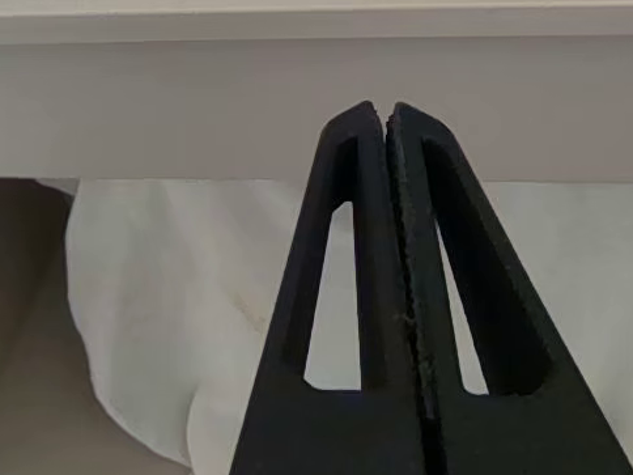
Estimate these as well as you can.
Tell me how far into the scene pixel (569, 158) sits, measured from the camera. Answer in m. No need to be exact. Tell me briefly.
0.39 m, roughly.

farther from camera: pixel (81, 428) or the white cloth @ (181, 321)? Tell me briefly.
Pixel (81, 428), I'd say.

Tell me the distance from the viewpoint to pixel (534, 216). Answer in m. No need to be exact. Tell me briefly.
Approximately 0.54 m.

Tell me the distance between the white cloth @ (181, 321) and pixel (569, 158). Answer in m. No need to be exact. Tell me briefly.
~0.36 m

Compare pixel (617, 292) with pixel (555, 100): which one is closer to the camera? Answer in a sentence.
It's pixel (555, 100).

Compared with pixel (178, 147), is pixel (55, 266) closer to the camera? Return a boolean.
False

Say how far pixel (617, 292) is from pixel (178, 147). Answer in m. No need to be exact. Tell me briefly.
0.33 m or so.

